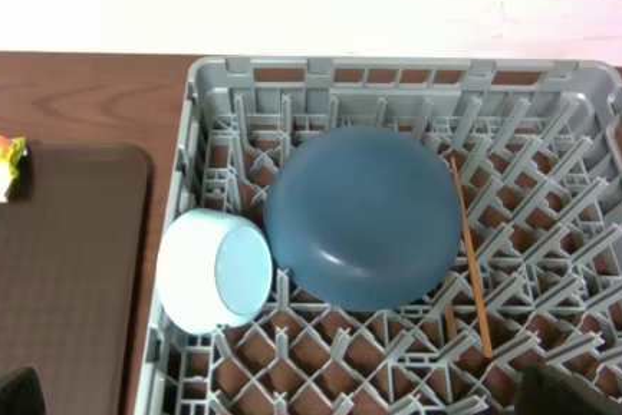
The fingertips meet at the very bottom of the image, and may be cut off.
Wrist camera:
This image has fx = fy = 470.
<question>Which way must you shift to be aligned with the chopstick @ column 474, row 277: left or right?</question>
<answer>right</answer>
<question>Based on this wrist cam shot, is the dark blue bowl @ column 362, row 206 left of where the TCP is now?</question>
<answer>no</answer>
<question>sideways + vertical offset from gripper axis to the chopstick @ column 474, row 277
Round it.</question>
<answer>right 20 centimetres / down 17 centimetres</answer>
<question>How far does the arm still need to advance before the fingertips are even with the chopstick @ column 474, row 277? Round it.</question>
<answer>35 centimetres</answer>
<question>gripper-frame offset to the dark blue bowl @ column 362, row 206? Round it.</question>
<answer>right 7 centimetres / down 8 centimetres / forward 33 centimetres</answer>
